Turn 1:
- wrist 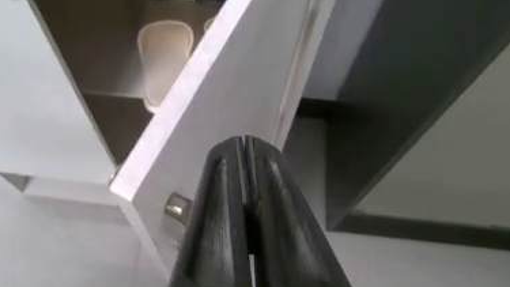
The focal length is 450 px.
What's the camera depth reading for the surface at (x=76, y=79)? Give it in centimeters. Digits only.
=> 67.5
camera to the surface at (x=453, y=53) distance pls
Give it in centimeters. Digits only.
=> 51.5
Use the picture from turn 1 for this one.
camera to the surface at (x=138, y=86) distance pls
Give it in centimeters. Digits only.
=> 67.6
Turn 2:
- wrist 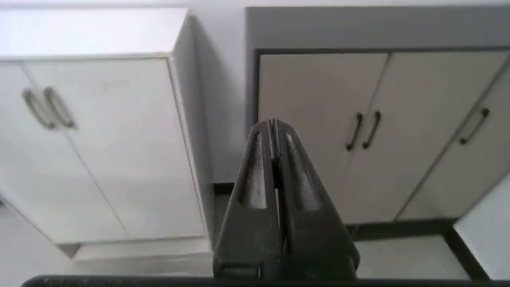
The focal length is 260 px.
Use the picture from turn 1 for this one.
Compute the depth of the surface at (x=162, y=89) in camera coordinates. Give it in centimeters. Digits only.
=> 67.8
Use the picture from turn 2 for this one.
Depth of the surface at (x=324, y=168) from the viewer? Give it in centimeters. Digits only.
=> 70.6
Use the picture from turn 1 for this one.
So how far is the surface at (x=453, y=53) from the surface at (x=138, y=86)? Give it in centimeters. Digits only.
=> 42.9
